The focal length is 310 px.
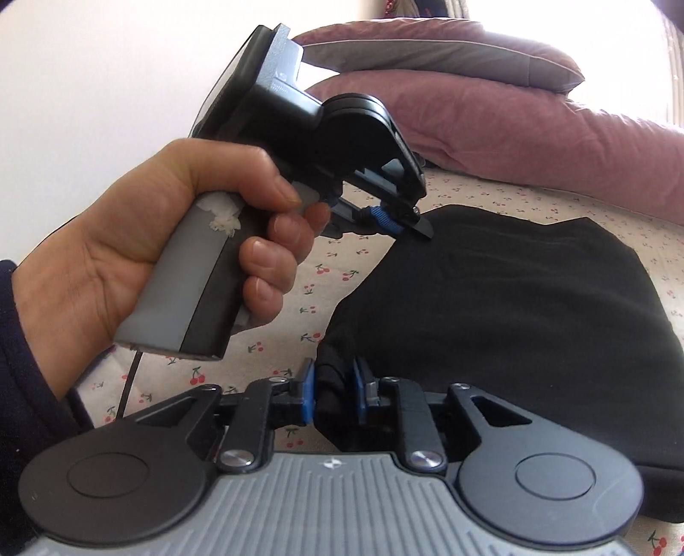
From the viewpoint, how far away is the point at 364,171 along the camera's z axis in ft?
0.597

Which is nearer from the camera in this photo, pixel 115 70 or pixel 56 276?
pixel 56 276

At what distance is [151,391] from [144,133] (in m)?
1.147

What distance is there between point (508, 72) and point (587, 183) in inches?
10.55

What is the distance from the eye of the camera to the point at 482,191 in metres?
0.453

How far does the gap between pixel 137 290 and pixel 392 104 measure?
563 millimetres

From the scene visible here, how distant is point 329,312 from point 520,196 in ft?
1.239

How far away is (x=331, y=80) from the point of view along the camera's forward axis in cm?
64.7

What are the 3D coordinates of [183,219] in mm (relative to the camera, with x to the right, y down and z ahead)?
(-67, -35, 132)

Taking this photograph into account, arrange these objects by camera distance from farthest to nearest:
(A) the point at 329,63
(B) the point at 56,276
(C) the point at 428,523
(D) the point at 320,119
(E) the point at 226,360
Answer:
(A) the point at 329,63 → (E) the point at 226,360 → (D) the point at 320,119 → (B) the point at 56,276 → (C) the point at 428,523

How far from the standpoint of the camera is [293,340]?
0.255 m

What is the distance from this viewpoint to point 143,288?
126 mm

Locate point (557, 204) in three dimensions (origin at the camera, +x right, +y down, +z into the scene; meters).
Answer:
(0.354, -0.143, 0.402)

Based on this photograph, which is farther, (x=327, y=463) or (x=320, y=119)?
(x=320, y=119)

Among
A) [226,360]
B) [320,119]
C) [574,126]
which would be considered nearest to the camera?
[320,119]

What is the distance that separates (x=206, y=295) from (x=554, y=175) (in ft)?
1.769

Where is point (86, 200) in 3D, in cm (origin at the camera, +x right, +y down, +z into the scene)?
(-86.5, -33.4, 84.9)

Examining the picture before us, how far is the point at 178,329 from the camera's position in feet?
0.402

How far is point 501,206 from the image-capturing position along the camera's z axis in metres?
0.401

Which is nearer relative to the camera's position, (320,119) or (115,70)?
(320,119)

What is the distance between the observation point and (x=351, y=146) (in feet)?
0.512

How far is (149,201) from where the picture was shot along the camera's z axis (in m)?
0.116

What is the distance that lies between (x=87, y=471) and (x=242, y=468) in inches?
1.34
